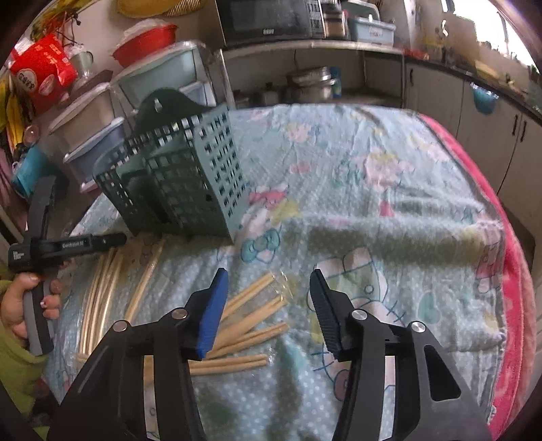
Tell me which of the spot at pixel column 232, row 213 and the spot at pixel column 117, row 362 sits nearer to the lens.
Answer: the spot at pixel column 117, row 362
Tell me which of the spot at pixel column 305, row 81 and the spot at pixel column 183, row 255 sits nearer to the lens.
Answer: the spot at pixel column 183, row 255
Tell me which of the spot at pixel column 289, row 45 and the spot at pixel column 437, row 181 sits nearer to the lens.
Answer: the spot at pixel column 437, row 181
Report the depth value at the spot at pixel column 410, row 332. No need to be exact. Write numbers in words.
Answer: six centimetres
